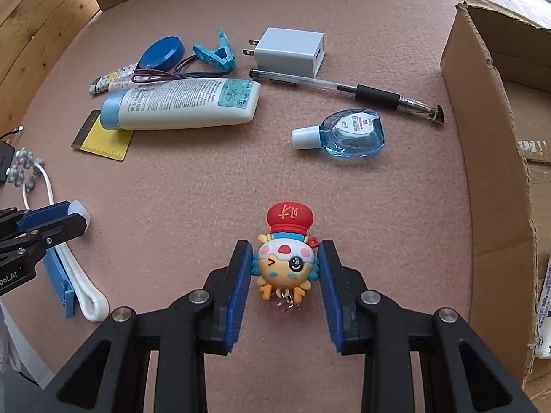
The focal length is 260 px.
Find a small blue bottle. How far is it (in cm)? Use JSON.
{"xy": [351, 133], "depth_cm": 13.5}
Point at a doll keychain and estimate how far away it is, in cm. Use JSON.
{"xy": [286, 267], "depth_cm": 10.3}
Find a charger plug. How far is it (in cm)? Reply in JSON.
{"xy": [281, 51], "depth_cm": 16.1}
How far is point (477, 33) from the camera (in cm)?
9.3
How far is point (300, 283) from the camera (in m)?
0.104
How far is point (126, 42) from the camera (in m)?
0.255
